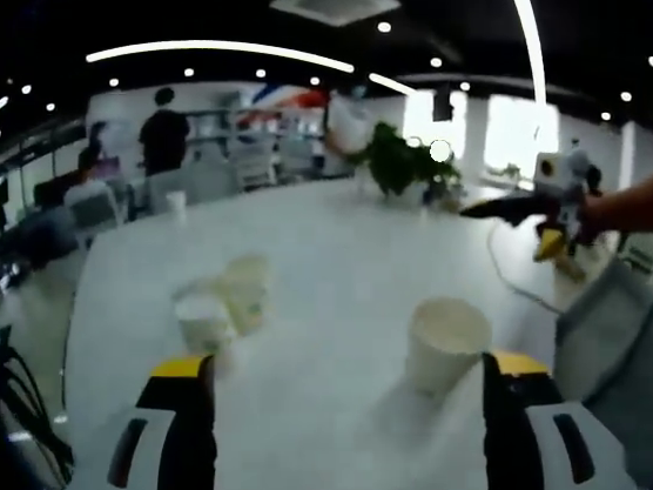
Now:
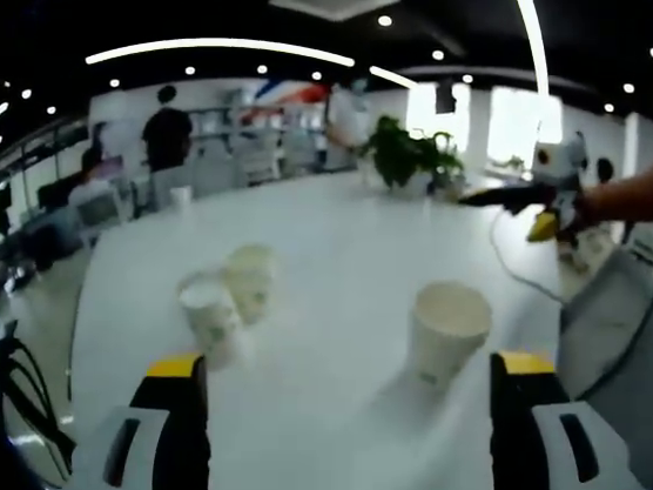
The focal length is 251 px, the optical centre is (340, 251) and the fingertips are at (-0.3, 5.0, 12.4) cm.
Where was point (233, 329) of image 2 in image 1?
[228, 342]
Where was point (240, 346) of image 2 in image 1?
[236, 358]
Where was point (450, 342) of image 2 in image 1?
[448, 359]
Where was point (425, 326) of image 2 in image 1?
[423, 342]
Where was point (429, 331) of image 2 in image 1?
[426, 348]
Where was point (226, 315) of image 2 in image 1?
[222, 328]
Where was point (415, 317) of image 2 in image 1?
[412, 333]
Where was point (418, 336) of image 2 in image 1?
[416, 352]
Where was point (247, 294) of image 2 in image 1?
[242, 306]
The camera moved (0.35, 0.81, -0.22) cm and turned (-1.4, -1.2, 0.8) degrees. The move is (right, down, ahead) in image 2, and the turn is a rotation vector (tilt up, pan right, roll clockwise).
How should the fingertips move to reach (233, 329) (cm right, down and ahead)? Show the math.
Match in image 1: (228, 342)
Lens distortion: too large to triangulate
Depth ≈ 23.7 cm
Right of the camera ≈ -11.2 cm
Down from the camera ≈ 8.2 cm
Offset = (right, down, depth) - fingertips = (-11.2, 8.2, 23.7) - (-0.3, 5.0, 12.4) = (-10.9, 3.2, 11.3) cm
Between the fingers? no
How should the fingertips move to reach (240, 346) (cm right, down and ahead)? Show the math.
Match in image 1: (236, 358)
Lens distortion: too large to triangulate
Depth ≈ 25.2 cm
Right of the camera ≈ -11.3 cm
Down from the camera ≈ 10.6 cm
Offset = (right, down, depth) - fingertips = (-11.3, 10.6, 25.2) - (-0.3, 5.0, 12.4) = (-11.0, 5.6, 12.8) cm
Between the fingers? no
